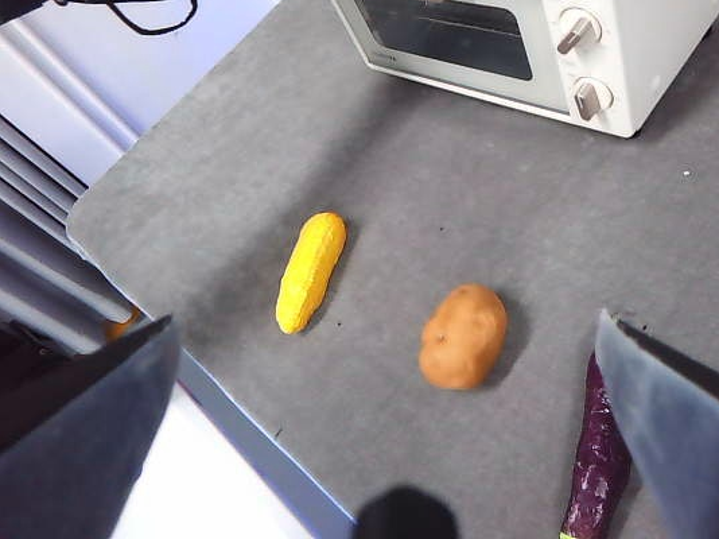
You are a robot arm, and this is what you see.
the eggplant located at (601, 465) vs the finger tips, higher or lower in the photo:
lower
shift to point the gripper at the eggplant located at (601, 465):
right by 5.4 inches, then down by 9.1 inches
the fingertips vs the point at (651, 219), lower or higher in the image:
lower
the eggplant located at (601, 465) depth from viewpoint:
16.1 inches
